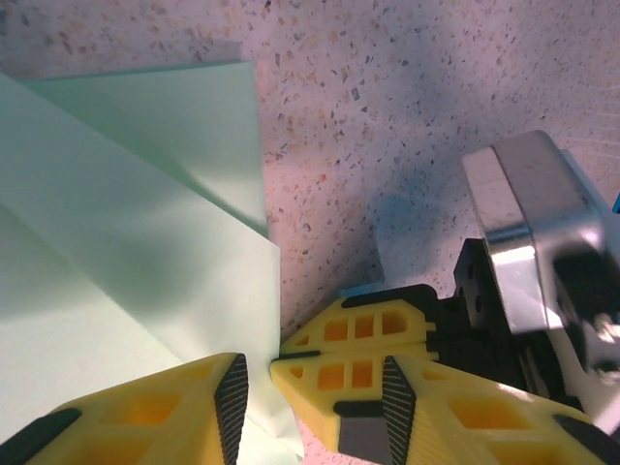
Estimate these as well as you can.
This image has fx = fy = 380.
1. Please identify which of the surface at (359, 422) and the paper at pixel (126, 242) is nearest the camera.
Looking at the surface at (359, 422) and the paper at pixel (126, 242), the camera sits closer to the paper at pixel (126, 242).
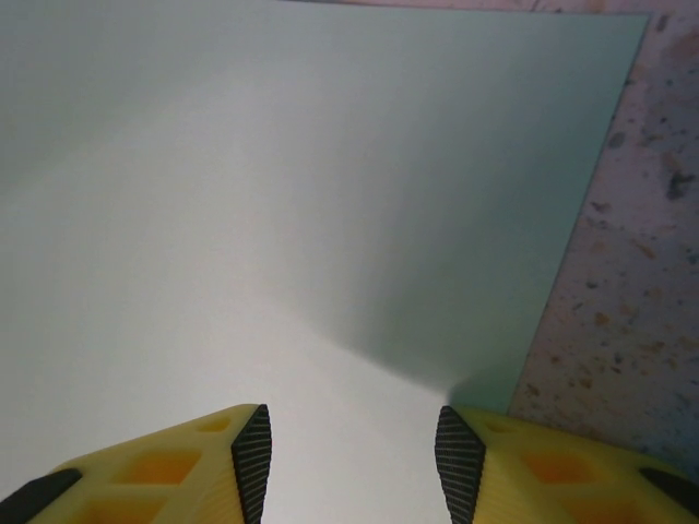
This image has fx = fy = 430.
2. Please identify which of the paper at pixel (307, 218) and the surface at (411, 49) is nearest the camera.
Looking at the paper at pixel (307, 218) and the surface at (411, 49), the camera sits closer to the surface at (411, 49).
